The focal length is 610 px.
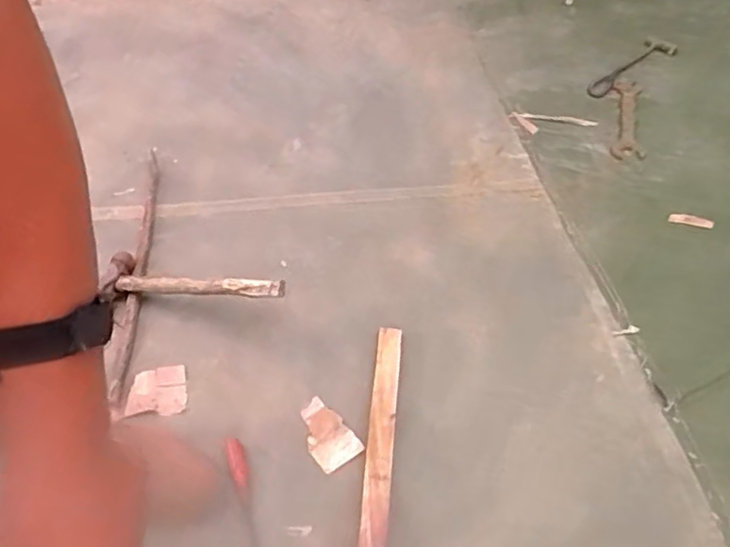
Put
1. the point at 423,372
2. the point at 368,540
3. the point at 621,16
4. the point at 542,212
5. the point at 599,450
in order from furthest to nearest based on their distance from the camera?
1. the point at 621,16
2. the point at 542,212
3. the point at 423,372
4. the point at 599,450
5. the point at 368,540

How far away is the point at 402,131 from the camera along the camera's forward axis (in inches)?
47.39

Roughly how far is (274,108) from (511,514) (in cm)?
90.7

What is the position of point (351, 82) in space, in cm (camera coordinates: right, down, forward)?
(-2.9, -41.0, 131.8)

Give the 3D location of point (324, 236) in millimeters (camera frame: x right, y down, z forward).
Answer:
(-63, -59, 965)

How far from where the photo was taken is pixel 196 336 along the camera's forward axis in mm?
857

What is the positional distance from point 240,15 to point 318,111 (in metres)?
0.443

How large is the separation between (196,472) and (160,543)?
0.084 metres

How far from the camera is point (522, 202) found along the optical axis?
102.8 centimetres

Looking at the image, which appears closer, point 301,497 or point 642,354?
point 301,497

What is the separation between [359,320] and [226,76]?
0.723m

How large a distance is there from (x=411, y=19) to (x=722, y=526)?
1.201m

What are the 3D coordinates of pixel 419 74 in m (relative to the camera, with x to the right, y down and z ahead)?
(0.115, -0.420, 1.298)

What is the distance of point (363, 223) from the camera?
97.5 centimetres

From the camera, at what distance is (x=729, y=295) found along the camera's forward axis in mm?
865

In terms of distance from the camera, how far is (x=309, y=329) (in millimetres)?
866

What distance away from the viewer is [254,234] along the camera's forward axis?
0.982 m

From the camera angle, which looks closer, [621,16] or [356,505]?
[356,505]

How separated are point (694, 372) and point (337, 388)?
46.2 cm

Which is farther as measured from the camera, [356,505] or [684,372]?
[684,372]

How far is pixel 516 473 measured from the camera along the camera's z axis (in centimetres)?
70.9

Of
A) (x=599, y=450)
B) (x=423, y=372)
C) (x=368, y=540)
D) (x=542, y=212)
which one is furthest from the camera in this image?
(x=542, y=212)

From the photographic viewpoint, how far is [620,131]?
3.714 ft
